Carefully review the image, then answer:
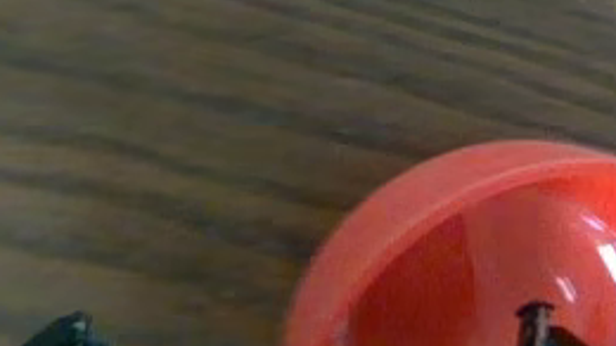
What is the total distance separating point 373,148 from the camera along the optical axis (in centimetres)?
11.6

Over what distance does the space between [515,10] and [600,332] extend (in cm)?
4.9

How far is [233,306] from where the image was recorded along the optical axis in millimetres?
115

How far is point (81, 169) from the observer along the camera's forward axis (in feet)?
0.365

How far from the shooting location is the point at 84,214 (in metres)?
0.112

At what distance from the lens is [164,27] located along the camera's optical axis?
111mm

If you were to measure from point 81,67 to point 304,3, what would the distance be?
0.034 metres

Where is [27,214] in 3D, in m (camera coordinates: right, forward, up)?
(-0.040, 0.111, -0.006)

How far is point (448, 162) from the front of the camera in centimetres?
9.4

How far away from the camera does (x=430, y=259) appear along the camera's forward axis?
0.110 meters

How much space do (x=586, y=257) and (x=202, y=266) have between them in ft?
0.179

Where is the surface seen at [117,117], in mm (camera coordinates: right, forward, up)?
(-27, 111, 8)

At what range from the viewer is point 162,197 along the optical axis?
113 millimetres

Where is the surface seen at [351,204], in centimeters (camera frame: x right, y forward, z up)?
(0.7, 11.6, -0.5)

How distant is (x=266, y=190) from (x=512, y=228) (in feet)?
0.117

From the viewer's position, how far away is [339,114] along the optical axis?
0.115 metres

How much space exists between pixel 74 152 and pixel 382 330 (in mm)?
50
